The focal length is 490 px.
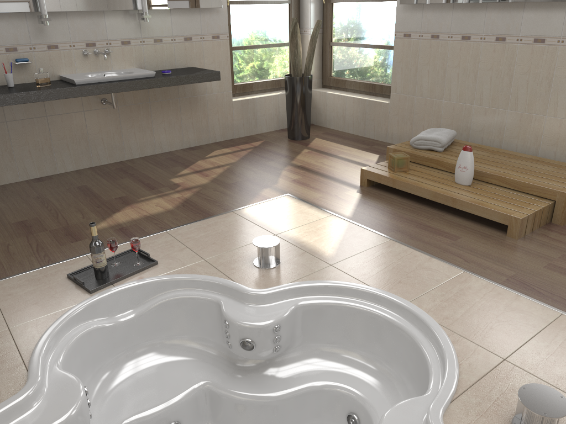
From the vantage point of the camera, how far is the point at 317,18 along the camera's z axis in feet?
18.0

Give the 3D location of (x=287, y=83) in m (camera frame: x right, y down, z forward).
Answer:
(0.04, -1.30, 4.96)

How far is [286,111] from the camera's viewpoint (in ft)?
16.8

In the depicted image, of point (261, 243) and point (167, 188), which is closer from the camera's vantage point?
point (261, 243)

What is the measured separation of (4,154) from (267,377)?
294 centimetres

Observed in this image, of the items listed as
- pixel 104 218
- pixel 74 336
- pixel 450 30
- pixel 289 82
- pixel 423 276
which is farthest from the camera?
pixel 289 82

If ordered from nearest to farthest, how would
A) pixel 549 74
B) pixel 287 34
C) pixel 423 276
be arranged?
pixel 423 276
pixel 549 74
pixel 287 34

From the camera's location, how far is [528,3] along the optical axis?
3603 mm

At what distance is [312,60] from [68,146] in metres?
2.42

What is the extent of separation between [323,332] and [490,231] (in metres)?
1.30

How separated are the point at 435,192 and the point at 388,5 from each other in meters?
2.42

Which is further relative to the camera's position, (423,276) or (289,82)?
(289,82)

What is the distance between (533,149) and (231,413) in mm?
3040

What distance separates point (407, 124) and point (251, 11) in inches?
79.8

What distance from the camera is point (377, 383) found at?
7.76 feet

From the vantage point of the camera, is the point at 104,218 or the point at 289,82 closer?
the point at 104,218

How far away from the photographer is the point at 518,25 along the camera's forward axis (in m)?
3.70

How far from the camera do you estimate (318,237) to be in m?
3.00

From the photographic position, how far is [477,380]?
184 cm

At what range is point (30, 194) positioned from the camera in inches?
149

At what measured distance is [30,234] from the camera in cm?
311

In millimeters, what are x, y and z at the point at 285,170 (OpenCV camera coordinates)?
(21, -360, 4223)

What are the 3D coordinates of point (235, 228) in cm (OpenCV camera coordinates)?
(-31, 10, 314)
